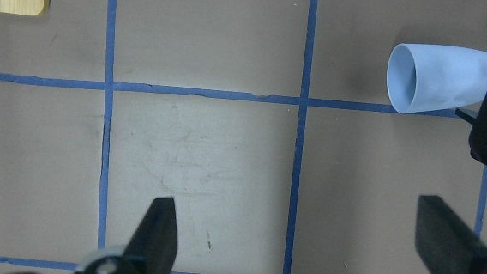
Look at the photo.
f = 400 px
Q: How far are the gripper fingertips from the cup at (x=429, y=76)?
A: Approximately 309 millimetres.
